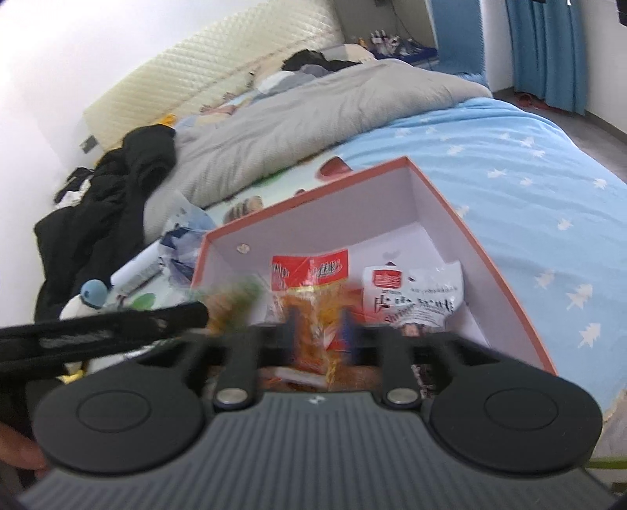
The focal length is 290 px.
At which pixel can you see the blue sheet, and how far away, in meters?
[528,188], 0.384 meters

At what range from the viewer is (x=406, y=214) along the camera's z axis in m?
0.411

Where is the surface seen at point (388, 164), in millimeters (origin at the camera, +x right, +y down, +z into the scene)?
(92, -104, 362)

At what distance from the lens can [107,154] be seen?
76.7 centimetres

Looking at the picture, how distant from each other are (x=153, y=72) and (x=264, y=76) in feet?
2.430

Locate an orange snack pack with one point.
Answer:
[317, 314]

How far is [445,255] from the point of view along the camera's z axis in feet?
1.117

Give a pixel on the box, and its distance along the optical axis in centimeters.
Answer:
(450, 212), 26.5 centimeters

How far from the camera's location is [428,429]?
1.82 inches

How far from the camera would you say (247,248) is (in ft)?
1.383

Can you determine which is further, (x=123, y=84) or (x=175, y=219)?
(x=123, y=84)

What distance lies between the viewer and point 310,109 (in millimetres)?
739

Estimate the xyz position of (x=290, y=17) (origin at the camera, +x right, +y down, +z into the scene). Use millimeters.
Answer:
(-170, -1402, 1394)

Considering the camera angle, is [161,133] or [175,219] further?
[161,133]

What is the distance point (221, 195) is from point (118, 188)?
1.177 feet

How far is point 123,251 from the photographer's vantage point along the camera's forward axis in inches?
24.51

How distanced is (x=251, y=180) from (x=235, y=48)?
1.339 metres

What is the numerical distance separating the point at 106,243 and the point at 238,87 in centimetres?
139.0

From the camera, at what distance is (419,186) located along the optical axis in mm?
347

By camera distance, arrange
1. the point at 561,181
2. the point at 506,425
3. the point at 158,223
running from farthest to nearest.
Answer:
the point at 158,223 → the point at 561,181 → the point at 506,425
